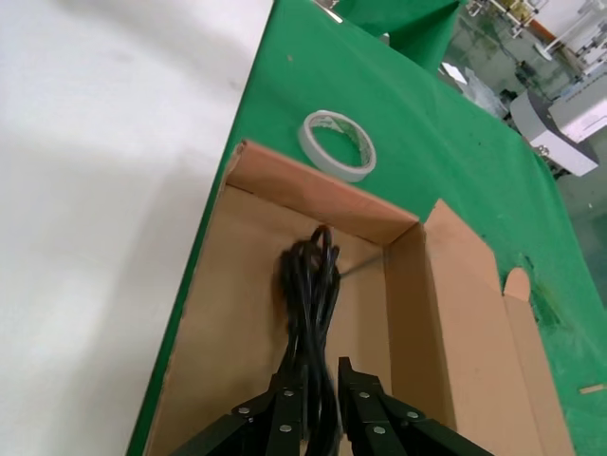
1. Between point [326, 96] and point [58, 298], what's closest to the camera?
Point [58, 298]
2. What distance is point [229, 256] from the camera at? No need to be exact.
Roughly 28cm
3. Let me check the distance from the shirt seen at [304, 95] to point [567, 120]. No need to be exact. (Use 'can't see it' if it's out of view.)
can't see it
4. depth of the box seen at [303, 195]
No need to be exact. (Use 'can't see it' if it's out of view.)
Roughly 32cm
